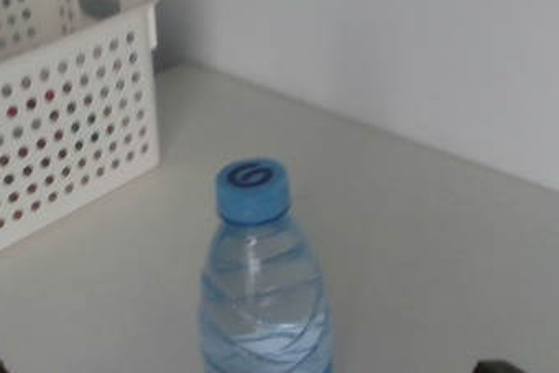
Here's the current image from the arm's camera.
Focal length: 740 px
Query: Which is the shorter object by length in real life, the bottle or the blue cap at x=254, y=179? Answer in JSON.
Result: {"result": "blue cap"}
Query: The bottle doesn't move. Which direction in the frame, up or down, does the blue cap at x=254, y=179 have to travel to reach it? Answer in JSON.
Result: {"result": "down"}
